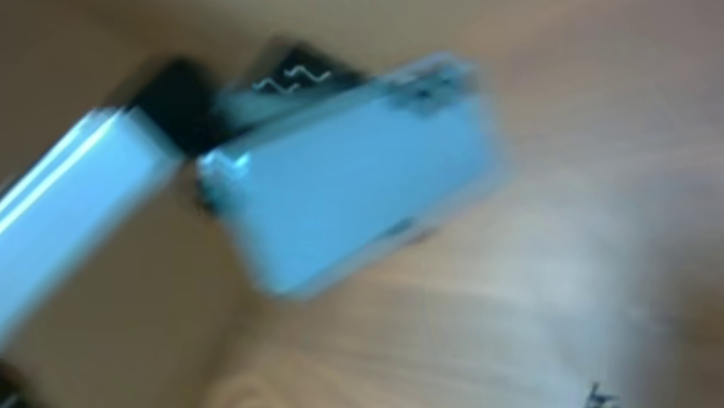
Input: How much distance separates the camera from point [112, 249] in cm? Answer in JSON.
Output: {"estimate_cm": 89.9}
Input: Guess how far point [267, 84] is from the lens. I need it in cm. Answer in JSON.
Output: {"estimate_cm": 31.1}
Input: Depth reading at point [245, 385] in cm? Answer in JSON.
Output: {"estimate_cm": 87.4}
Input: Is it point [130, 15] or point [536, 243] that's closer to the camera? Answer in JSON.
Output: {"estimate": "point [536, 243]"}
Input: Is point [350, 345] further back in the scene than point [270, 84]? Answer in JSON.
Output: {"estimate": true}
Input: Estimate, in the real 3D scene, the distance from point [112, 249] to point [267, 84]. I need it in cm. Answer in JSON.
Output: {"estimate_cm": 70.1}
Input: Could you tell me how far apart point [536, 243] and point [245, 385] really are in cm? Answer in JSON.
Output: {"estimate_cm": 53.0}
